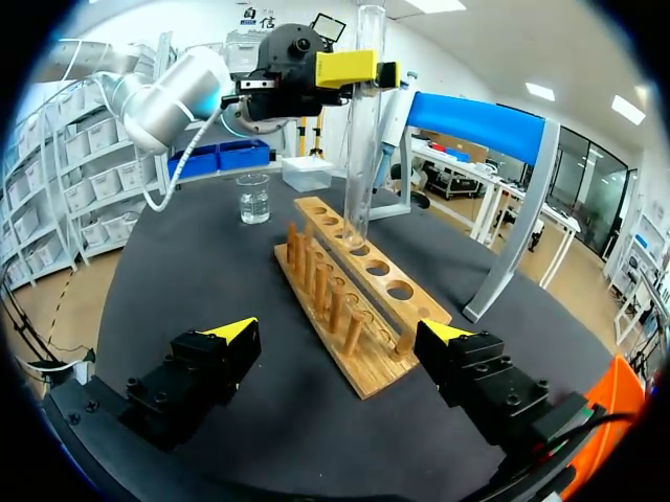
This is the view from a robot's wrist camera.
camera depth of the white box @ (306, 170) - 52.7 cm
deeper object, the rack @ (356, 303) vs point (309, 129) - Point (309, 129)
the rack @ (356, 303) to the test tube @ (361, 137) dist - 17.2 cm
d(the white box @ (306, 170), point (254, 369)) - 46.4 cm
